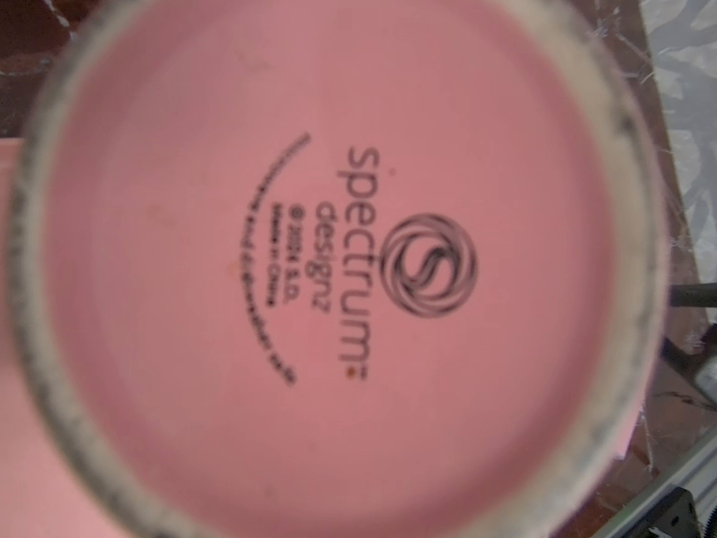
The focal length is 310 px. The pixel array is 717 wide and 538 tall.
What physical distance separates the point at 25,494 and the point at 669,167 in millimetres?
692

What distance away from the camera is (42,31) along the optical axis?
15.9 cm

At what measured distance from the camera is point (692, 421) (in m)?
0.412

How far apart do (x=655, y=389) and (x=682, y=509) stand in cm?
11.8

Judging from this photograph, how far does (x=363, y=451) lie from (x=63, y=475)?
19.7 centimetres

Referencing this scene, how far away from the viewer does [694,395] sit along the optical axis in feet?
1.371

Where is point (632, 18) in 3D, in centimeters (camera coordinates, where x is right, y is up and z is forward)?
(36.4, 31.4, 44.3)

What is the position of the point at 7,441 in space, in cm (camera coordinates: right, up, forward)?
(-17.0, -7.8, 13.7)

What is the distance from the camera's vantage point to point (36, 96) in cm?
15.5

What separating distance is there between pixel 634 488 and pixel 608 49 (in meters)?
0.476

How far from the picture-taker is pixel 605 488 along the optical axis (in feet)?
1.080

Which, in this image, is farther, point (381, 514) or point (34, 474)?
point (34, 474)

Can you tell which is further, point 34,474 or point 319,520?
point 34,474

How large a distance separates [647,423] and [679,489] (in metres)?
0.077

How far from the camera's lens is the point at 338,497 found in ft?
0.135

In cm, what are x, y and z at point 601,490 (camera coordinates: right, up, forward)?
(23.9, -20.5, 32.5)

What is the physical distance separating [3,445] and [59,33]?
0.206 m

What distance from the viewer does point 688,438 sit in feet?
1.329

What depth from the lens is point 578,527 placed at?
30.8 centimetres

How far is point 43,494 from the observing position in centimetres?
14.1
